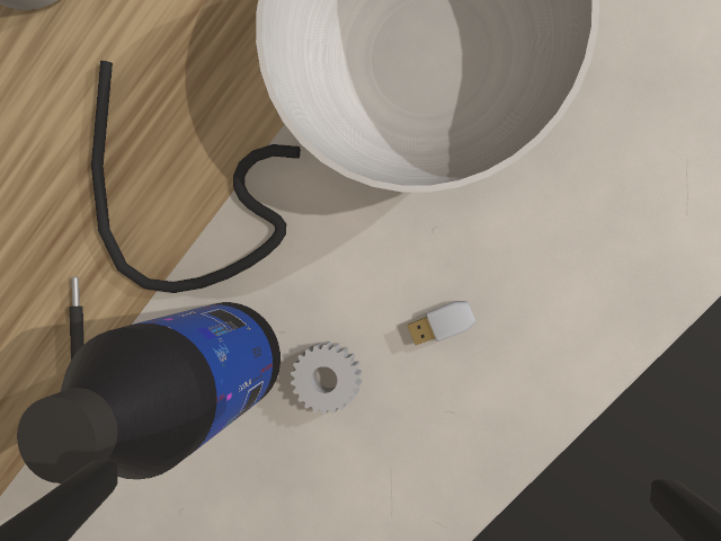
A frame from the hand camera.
- the plug at pixel (443, 322) z-depth: 32.6 cm
- the bottle at pixel (151, 392) distance from viewpoint: 23.5 cm
- the gear at pixel (313, 387) camera distance: 33.8 cm
